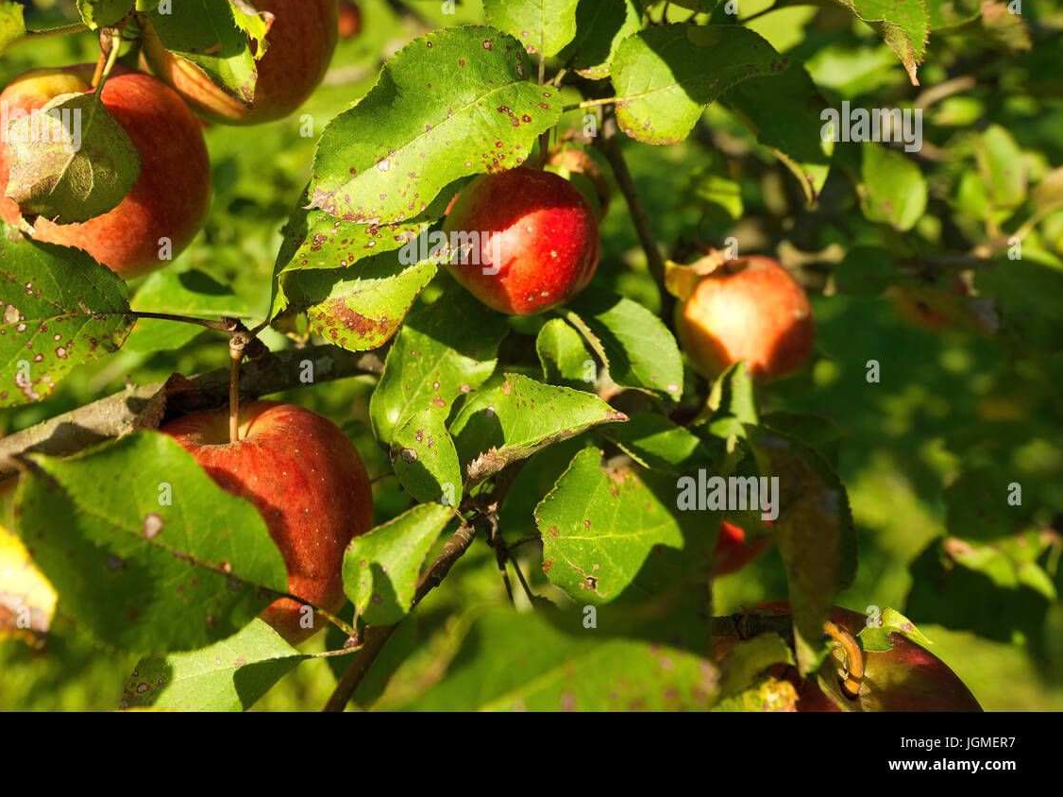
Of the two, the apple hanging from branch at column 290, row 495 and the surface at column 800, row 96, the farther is the surface at column 800, row 96.
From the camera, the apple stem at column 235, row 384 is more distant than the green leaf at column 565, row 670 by 9.4 centimetres.
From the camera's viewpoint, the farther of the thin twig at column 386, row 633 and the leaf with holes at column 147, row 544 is the thin twig.
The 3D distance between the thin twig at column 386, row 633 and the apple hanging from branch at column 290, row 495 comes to 4.7 centimetres.
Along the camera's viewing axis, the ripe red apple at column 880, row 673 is 29.4 centimetres out.
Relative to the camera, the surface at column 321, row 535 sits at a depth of 30.1 centimetres.
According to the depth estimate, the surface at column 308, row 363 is 36.3 centimetres from the camera.
